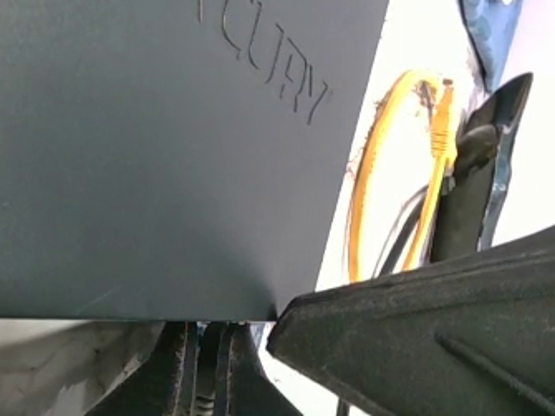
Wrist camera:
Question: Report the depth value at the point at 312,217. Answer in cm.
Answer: 15.6 centimeters.

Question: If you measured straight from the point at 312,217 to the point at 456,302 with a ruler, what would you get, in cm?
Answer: 3.9 centimeters.

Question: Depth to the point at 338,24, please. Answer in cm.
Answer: 14.6 centimeters.

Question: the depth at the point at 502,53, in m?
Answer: 0.605 meters.

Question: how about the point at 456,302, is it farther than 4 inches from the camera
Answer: Yes.

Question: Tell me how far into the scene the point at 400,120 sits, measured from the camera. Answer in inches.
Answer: 13.1 inches.

